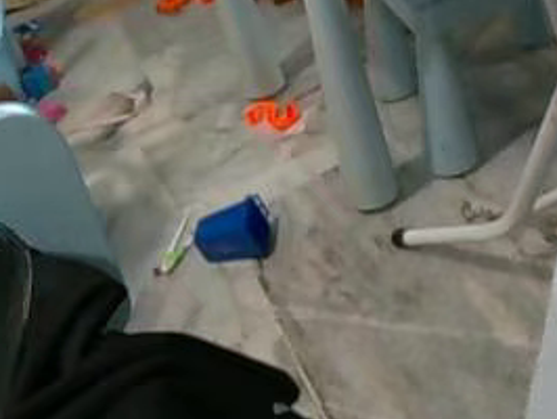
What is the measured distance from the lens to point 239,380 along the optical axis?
416 mm

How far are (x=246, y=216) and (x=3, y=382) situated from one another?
3.701 feet

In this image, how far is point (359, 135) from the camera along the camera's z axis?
1.186 m

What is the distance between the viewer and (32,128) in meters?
0.493

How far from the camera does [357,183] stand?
4.066 ft

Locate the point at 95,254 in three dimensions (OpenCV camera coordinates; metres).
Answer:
(-0.115, 0.028, 0.527)

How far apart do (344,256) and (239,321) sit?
0.577 ft

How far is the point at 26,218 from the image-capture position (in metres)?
0.505

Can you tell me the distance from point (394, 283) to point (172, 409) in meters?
0.802

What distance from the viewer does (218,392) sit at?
399 millimetres

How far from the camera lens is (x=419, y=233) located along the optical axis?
3.794 feet

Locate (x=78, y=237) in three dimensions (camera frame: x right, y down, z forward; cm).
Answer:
(-12.4, 1.8, 51.9)

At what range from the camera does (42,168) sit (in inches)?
19.71

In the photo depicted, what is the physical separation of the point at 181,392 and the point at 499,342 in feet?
2.381

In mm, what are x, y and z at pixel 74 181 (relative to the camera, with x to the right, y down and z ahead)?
(-124, -17, 509)

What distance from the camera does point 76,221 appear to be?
20.31 inches

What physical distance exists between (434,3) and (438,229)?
0.980 ft

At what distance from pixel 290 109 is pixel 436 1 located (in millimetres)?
409
